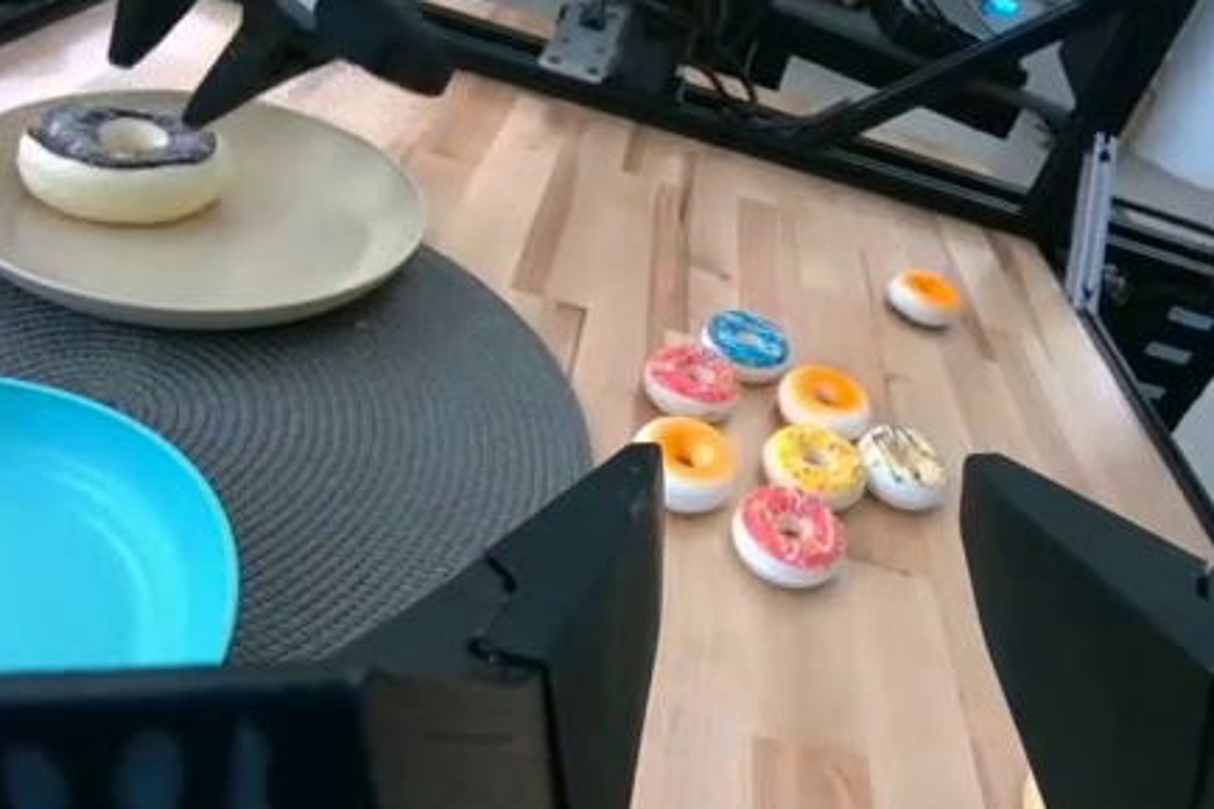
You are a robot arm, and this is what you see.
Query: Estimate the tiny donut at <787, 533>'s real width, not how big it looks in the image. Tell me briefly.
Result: That'd be about 0.046 meters.
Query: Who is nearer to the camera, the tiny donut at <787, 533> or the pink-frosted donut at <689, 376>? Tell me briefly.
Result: The tiny donut is nearer the lens.
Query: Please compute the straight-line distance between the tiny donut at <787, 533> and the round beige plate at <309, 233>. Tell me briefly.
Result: Approximately 0.277 meters.
